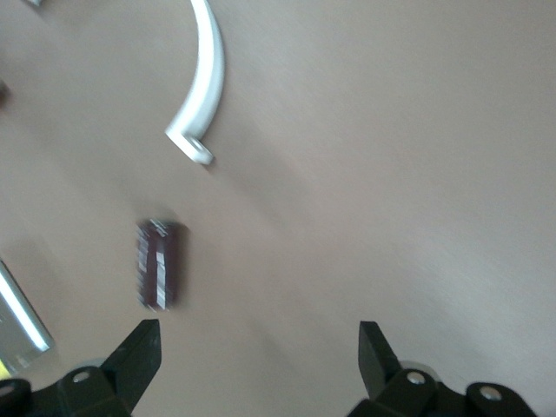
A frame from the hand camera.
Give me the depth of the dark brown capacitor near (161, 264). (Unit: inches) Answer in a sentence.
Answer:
The range from the camera to the dark brown capacitor near (161, 264) is 9.6 in.
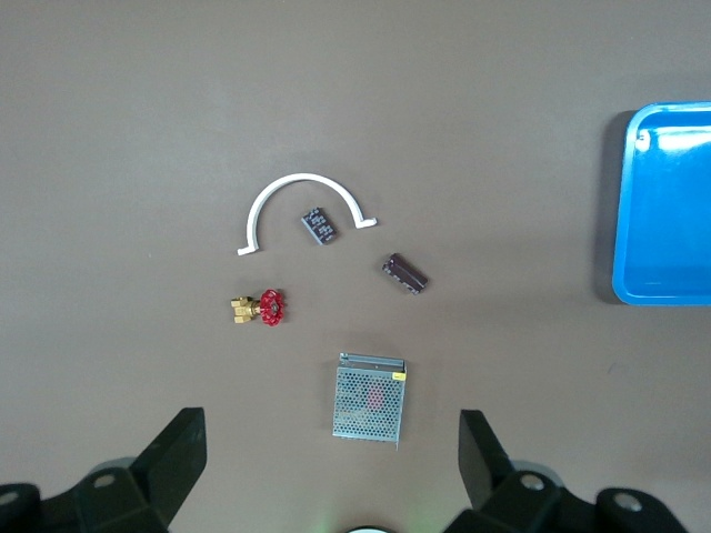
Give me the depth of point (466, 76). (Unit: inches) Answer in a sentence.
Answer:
The range from the camera to point (466, 76) is 22.6 in.
